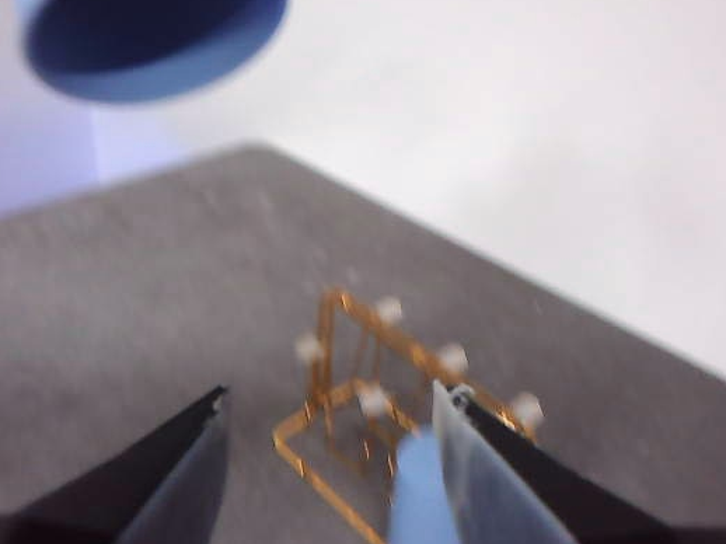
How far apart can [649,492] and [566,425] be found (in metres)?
0.101

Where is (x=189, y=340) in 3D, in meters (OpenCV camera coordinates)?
(-0.203, 0.080, 0.735)

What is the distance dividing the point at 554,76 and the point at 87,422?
0.658 meters

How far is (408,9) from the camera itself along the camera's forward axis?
875 millimetres

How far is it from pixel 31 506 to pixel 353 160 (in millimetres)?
1006

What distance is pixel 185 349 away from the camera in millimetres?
721

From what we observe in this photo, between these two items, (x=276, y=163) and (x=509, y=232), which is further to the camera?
(x=276, y=163)

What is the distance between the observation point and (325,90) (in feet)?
3.421

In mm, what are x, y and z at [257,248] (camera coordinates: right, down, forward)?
(-152, -33, 900)

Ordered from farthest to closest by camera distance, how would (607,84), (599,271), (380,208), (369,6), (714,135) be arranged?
(380,208) > (369,6) > (599,271) > (607,84) > (714,135)

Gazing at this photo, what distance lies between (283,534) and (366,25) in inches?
27.86

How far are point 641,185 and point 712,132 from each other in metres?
0.097

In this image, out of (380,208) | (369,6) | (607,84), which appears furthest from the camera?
(380,208)

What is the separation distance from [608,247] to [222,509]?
57.1 cm

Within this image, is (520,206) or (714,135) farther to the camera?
(520,206)

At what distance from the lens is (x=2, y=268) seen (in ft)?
2.615

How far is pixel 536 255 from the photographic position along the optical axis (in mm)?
904

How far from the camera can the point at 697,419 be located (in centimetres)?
72.8

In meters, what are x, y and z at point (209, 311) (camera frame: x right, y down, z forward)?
(-0.191, 0.050, 0.779)

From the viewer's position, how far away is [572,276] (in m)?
0.880

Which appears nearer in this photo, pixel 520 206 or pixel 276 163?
pixel 520 206

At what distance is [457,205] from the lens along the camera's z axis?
0.959 m

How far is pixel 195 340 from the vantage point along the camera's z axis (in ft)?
2.415
